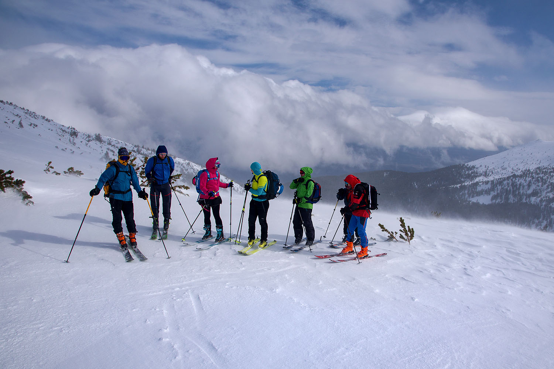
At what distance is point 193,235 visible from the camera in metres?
8.90

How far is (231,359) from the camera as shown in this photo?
328 centimetres

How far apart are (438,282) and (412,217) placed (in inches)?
425

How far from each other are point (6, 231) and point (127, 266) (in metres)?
4.07

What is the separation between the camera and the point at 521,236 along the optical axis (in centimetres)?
1030

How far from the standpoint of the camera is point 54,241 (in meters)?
7.06

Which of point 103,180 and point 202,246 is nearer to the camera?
point 103,180

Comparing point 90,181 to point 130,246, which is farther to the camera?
point 90,181

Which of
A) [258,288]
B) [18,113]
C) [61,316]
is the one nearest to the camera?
[61,316]

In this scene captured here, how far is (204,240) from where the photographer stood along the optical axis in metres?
8.32

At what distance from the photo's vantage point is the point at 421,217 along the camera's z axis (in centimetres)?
1738

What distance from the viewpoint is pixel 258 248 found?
7828 millimetres

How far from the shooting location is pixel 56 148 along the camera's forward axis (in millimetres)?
49500

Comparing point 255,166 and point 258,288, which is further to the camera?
point 255,166

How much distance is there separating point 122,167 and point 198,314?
4.32 metres

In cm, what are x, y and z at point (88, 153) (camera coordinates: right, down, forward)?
(-4261, -698, 6425)

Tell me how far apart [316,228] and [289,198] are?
437 inches

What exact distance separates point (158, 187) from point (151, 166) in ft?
2.11

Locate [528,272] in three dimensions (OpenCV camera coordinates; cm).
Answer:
(617, 217, 696)

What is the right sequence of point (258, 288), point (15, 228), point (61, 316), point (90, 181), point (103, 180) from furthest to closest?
point (90, 181) → point (15, 228) → point (103, 180) → point (258, 288) → point (61, 316)

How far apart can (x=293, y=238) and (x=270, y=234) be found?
831mm

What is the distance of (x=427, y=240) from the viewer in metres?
9.89

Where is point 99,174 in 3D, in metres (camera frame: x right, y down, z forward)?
(-16.88, -0.93, 26.94)
